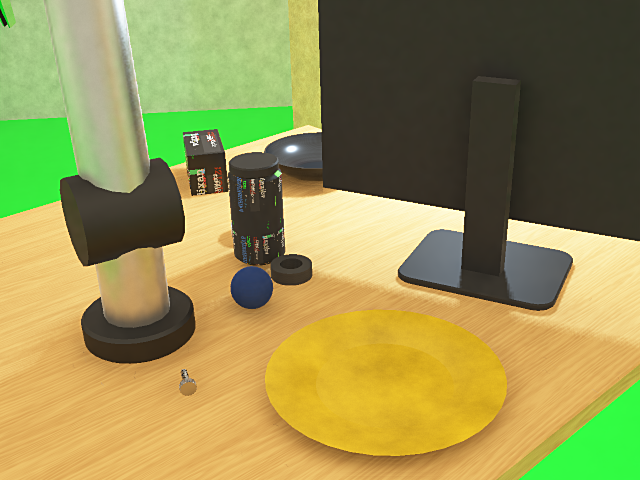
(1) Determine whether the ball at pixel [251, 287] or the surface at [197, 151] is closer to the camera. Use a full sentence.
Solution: Of the ball at pixel [251, 287] and the surface at [197, 151], the one in front from the camera's view is the ball at pixel [251, 287].
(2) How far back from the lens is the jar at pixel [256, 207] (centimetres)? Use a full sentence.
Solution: The distance between the camera and the jar at pixel [256, 207] comes out to 110.5 centimetres.
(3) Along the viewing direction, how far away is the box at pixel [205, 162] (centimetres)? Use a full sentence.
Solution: The camera is separated from the box at pixel [205, 162] by 137.1 centimetres.
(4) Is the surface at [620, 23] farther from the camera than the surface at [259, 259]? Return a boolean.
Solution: False
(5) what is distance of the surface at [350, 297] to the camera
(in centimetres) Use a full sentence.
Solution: The surface at [350, 297] has a depth from the camera of 106.5 centimetres.
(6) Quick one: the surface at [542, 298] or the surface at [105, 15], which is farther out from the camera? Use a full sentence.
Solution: In this photo, of the surface at [105, 15] and the surface at [542, 298], the more distant one is the surface at [542, 298].
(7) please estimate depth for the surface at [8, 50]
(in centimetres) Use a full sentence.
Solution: The camera depth at the surface at [8, 50] is 410.1 centimetres.
